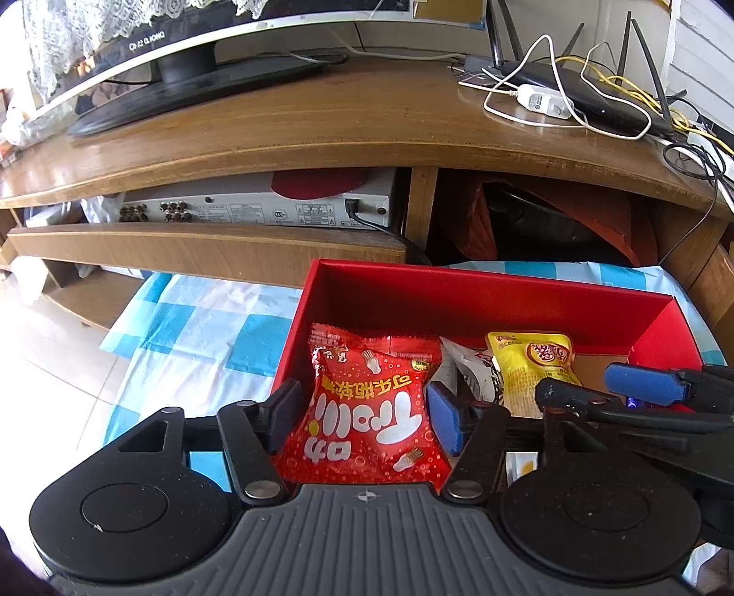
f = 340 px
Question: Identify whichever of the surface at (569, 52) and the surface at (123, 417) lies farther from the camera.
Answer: The surface at (569, 52).

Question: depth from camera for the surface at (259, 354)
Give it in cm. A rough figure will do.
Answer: Roughly 25cm.

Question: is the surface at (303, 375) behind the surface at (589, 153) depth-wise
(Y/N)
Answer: N.

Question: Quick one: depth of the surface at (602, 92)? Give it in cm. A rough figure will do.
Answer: Roughly 27cm.

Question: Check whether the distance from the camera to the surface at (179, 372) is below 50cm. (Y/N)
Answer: Y.

